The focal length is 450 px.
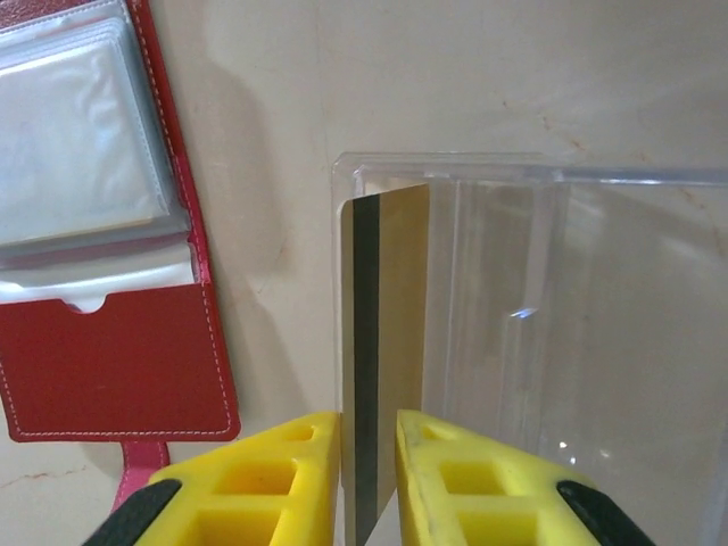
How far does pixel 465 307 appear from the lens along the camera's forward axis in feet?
0.445

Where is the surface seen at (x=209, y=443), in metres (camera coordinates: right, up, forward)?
(-0.059, -0.066, 0.173)

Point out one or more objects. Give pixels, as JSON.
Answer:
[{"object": "credit card", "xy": [393, 284]}, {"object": "clear box", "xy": [569, 341]}]

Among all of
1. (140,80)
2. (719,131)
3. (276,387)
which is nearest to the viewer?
(719,131)

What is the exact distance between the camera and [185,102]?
13.9 cm

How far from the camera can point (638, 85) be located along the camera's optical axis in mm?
111

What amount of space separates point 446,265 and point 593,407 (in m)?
0.062

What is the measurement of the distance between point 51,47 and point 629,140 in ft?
0.547

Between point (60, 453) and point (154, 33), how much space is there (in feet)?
0.582

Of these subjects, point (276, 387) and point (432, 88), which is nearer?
point (432, 88)

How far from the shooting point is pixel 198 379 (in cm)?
15.6

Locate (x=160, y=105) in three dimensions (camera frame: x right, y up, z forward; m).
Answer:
(-0.063, 0.052, 0.138)

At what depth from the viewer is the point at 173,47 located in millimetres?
136

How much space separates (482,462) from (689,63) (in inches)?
4.22

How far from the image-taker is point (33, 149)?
142mm

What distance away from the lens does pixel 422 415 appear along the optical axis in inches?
3.42

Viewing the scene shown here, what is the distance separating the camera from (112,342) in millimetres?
162

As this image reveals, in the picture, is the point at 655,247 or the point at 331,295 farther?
the point at 331,295
